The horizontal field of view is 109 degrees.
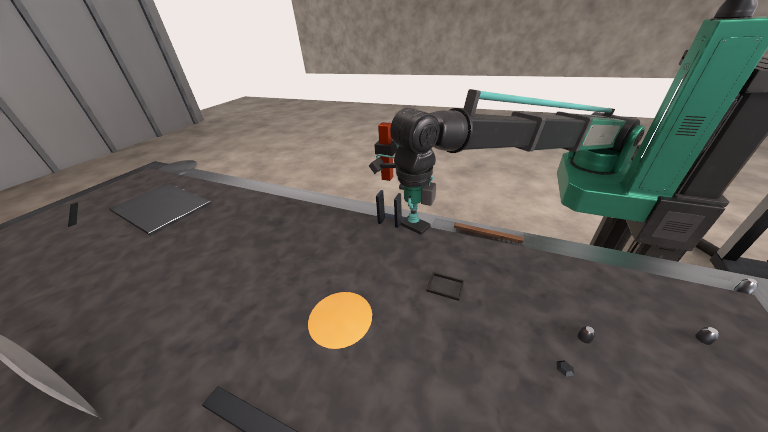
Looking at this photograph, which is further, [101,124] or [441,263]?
[101,124]

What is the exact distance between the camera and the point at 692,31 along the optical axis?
18.090 feet

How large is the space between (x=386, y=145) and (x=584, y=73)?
318.83 inches

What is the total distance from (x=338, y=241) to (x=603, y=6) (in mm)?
8178

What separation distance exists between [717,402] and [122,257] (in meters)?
1.411

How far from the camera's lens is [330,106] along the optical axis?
5.595m

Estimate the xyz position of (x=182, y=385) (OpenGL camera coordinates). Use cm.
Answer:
(-38.4, -32.3, -52.8)

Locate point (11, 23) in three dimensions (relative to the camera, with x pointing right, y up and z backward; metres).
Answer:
(-4.151, 2.145, -3.090)

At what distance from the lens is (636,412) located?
1.493 feet

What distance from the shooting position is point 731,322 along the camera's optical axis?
0.571m

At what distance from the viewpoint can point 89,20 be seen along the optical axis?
143.02 inches

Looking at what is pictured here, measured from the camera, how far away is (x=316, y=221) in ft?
3.077

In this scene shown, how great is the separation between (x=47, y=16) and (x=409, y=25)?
22.234ft

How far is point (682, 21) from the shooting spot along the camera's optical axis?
5493mm

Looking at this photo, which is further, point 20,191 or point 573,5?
point 573,5

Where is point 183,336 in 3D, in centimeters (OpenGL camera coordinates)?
(-44.3, -26.6, -61.3)

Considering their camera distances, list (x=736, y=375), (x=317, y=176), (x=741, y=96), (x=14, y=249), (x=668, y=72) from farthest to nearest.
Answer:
(x=668, y=72) > (x=317, y=176) > (x=14, y=249) > (x=741, y=96) > (x=736, y=375)

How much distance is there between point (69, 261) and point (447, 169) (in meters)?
2.853

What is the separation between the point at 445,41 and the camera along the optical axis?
23.834 ft

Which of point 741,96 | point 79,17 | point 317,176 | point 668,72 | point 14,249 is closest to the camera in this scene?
point 741,96

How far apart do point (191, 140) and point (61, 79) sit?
1.458 m

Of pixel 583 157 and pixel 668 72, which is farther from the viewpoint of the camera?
pixel 668 72

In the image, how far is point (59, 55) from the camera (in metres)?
3.454
